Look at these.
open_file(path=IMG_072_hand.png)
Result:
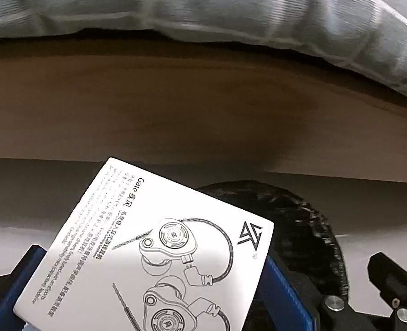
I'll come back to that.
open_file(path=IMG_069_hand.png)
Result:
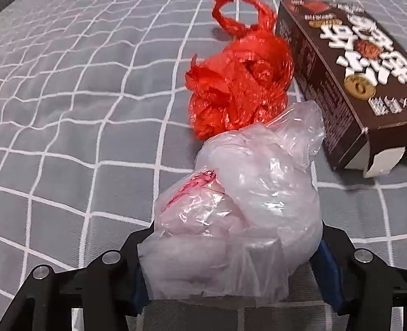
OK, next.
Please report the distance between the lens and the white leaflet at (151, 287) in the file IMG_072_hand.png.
Somewhere near 80mm.
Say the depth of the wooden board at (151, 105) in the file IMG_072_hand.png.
Looks like 186mm.
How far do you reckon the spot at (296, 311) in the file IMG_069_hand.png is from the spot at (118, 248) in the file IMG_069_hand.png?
Straight line: 100mm.
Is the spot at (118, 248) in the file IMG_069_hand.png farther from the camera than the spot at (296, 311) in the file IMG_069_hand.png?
yes
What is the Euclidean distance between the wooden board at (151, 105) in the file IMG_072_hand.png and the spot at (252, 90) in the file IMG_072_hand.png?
It's about 69mm.
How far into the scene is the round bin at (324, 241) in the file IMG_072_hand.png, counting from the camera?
Approximately 309mm.
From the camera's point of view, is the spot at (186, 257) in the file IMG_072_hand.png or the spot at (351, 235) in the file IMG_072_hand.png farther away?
The spot at (351, 235) in the file IMG_072_hand.png is further away.
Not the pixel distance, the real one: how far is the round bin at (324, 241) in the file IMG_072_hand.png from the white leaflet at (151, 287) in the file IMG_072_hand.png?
They're about 286mm apart.
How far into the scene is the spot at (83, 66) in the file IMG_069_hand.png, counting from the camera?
It's roughly 228mm from the lens.
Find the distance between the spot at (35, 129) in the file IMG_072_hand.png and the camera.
About 208mm.
